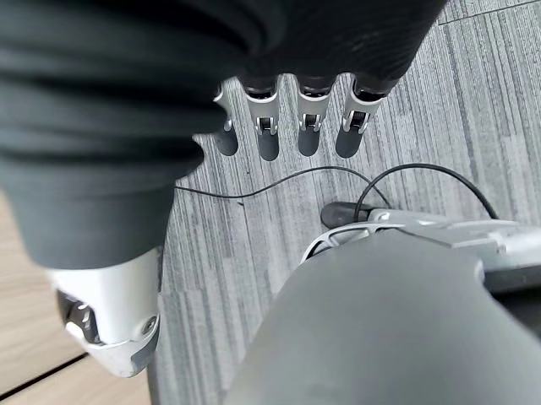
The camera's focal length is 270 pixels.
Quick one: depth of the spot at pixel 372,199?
I'd estimate 0.568 m.

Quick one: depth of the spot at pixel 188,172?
I'd estimate 0.068 m.

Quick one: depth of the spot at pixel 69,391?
I'd estimate 0.493 m.

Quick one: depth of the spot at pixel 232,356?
I'd estimate 0.642 m.

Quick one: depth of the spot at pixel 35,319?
I'd estimate 0.443 m.

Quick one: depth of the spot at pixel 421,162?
I'd estimate 0.545 m.

